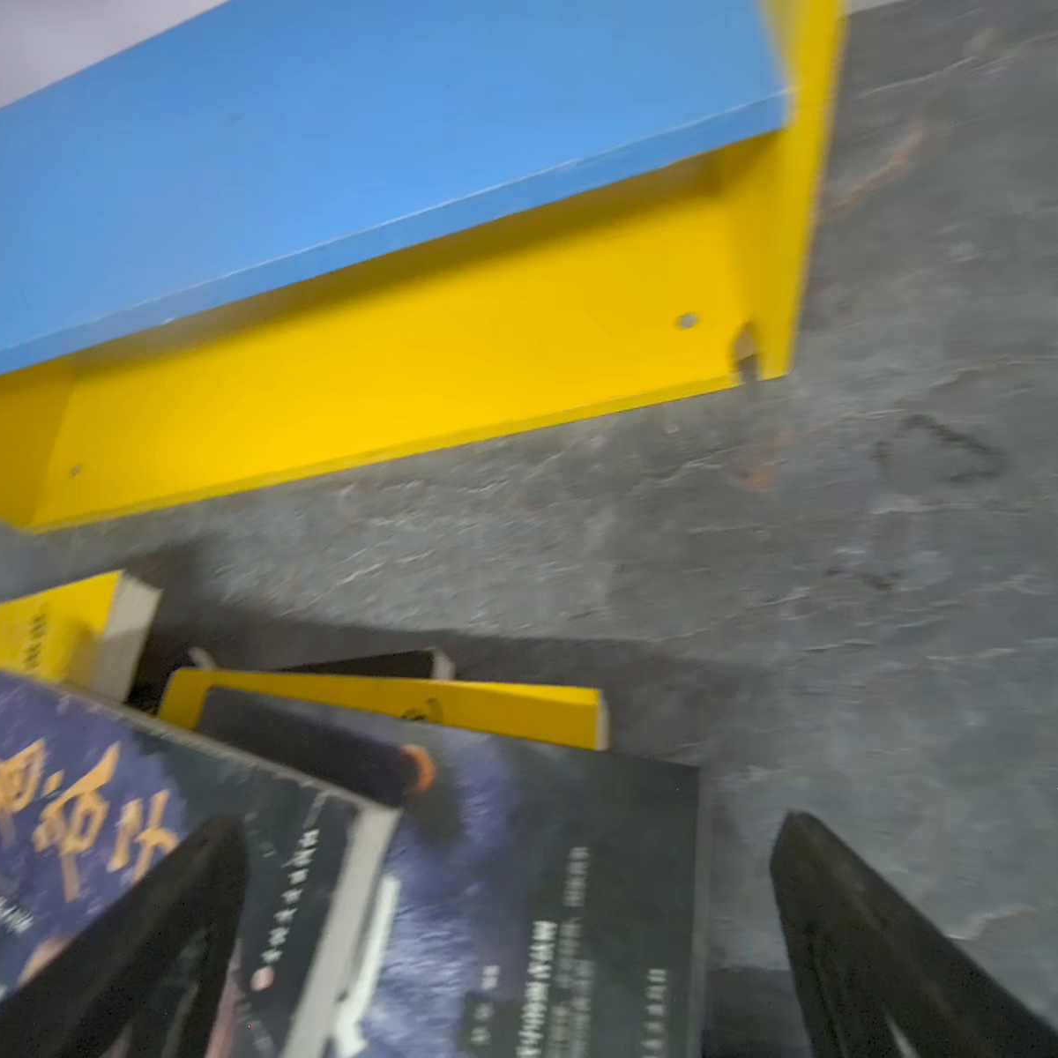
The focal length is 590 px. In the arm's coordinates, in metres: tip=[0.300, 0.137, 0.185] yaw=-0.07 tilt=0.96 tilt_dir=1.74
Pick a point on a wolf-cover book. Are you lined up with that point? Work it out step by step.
Wolf-cover book: pixel (568, 880)
Spot straight below the gripper: (615, 833)
Gap right in the picture ≈ -0.016 m
Gap up in the picture ≈ -0.012 m
Picture right, in the arm's axes = (cos(yaw), sin(yaw)) = (cos(-0.07), sin(-0.07)) = (0.998, -0.070)
Picture up, in the arm's axes = (-sin(yaw), cos(yaw)) = (0.070, 0.998)
Move = gap right × picture right + gap up × picture up = -0.016 × (0.998, -0.070) + (-0.012) × (0.070, 0.998) = (-0.017, -0.011) m
Goal = tip + move = (0.300, 0.137) + (-0.017, -0.011) = (0.283, 0.126) m
Distance to move = √((-0.017)² + (-0.011)²) = 0.02025 m
Lined up (within 0.02 m)? 0.02025 ≥ 0.02, so no
